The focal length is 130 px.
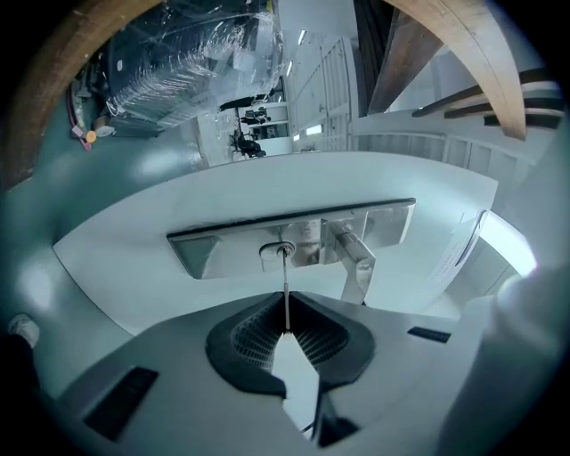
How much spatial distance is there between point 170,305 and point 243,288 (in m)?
0.201

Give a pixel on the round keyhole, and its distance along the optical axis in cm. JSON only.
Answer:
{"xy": [278, 253], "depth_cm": 15.5}

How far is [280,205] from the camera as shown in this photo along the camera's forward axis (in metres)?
0.138

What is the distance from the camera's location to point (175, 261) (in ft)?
0.519

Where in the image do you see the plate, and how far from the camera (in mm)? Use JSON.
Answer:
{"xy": [214, 249], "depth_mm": 145}

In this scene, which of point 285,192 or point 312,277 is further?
point 312,277

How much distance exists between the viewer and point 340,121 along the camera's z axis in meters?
2.235

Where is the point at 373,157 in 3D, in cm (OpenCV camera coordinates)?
(9.8, -7.7, 12.2)

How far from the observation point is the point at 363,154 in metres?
0.121

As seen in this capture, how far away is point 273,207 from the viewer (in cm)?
13.8

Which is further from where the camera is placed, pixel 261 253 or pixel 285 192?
pixel 261 253

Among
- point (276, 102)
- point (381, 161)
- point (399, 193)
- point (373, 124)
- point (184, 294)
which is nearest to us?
point (381, 161)

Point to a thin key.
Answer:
[286, 286]

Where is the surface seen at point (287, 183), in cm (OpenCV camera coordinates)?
(0.3, -4.2, 12.8)

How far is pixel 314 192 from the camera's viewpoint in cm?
13.5

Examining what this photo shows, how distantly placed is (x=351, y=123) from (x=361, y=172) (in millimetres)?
2824

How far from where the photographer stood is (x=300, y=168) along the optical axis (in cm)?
12.2

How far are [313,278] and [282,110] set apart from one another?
5.543m

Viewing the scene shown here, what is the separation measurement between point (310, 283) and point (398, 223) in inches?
6.37

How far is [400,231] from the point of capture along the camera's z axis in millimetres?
163
